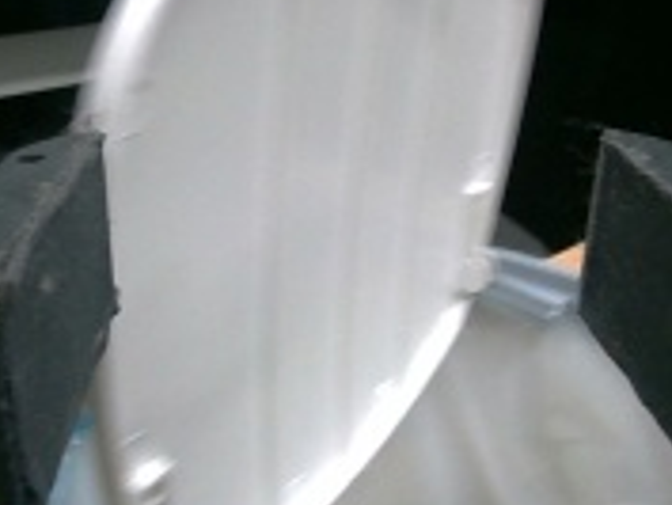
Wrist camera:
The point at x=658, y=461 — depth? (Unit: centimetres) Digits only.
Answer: 26.9
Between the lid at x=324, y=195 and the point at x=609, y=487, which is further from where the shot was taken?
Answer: point at x=609, y=487
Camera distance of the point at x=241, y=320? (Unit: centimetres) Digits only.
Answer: 15.5
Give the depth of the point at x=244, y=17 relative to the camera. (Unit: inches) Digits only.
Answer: 4.8
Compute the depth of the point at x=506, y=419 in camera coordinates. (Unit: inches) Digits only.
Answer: 11.2
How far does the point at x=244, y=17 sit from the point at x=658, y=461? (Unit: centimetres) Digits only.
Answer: 21.3
